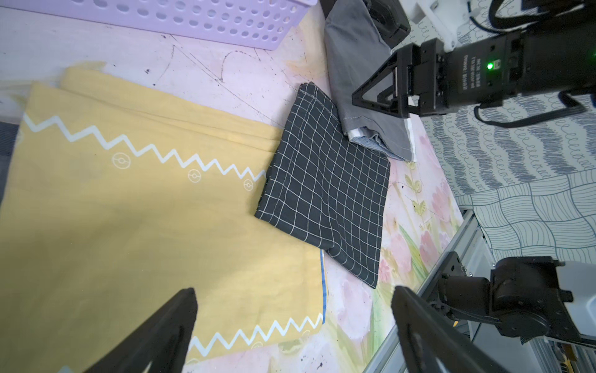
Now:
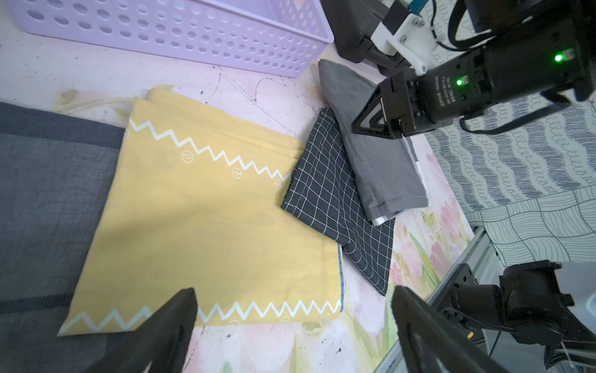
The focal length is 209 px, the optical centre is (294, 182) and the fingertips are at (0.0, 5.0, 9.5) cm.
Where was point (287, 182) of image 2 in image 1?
[260, 183]
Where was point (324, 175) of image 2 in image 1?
[305, 169]
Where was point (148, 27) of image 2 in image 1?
out of view
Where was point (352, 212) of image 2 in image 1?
[337, 210]
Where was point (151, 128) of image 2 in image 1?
[61, 126]
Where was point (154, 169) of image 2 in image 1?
[70, 182]
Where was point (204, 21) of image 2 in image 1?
out of view
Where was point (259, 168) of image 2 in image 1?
[224, 167]
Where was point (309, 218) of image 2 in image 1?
[288, 225]
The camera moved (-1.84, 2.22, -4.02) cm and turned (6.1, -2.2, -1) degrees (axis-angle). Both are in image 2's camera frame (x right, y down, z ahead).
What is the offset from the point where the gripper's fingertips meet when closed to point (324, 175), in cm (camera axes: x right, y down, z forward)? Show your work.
In image 1: (305, 169)
Lens distortion: small
Corrected for the turn = (305, 169) rotated by (-6.1, 2.2, 1) degrees = (313, 192)
Disparity in y = 192 - 175 = 17 px
Pixels from centre = 192 - 182 = 10 px
Depth = (focal length * move down - pixels from centre * move ahead) / disparity = (209 * 2.22 - 10 * (-4.02)) / 17 = (463.98 - (-40.2)) / 17 = 504.18 / 17 = 29.7 cm
Right of the camera = (x - centre x) * depth / focal length = (324 - 294) * 29.7 / 209 = 4.3 cm
Down from the camera = (y - centre y) * depth / focal length = (175 - 182) * 29.7 / 209 = -1.0 cm
Offset = (right, down, depth) - fingertips = (4.3, -1.0, 29.7) - (0.0, 5.0, 9.5) = (4.3, -6.0, 20.2) cm
Between the fingers? no
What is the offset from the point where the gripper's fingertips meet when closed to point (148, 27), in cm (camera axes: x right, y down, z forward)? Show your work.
In image 1: out of view, so can't triangulate
Depth ~ 20.9 cm
Right of the camera ~ -14.6 cm
Down from the camera ~ -14.5 cm
Offset = (right, down, depth) - fingertips = (-14.6, -14.5, 20.9) - (0.0, 5.0, 9.5) = (-14.6, -19.5, 11.4) cm
Between the fingers? no
